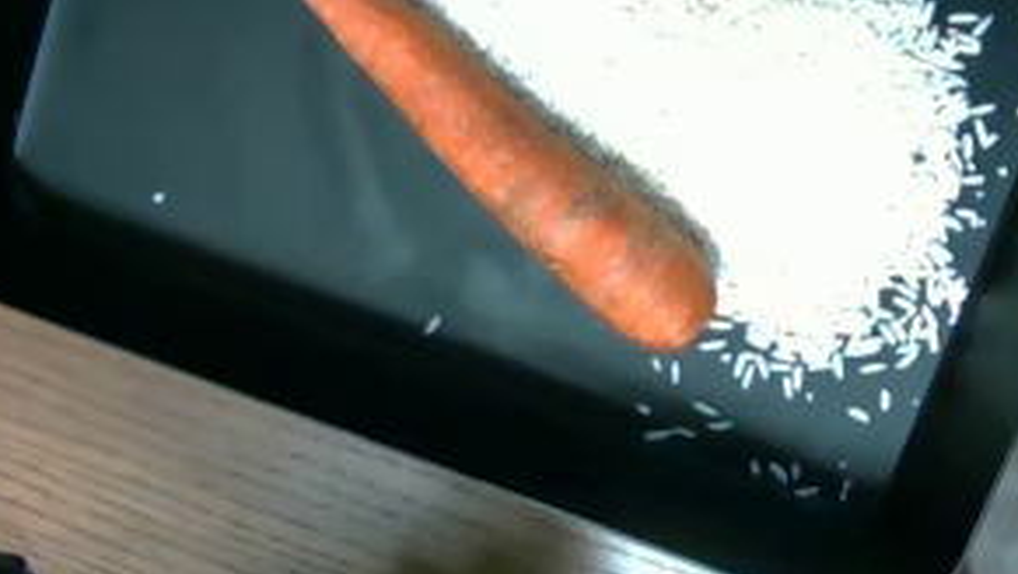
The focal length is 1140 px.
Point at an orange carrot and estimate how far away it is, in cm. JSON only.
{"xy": [613, 246], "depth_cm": 26.7}
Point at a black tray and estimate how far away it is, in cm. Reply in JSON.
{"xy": [117, 194], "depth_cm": 30.3}
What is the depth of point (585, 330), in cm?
29.5
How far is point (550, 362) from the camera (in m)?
0.298
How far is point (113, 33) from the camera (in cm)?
29.6
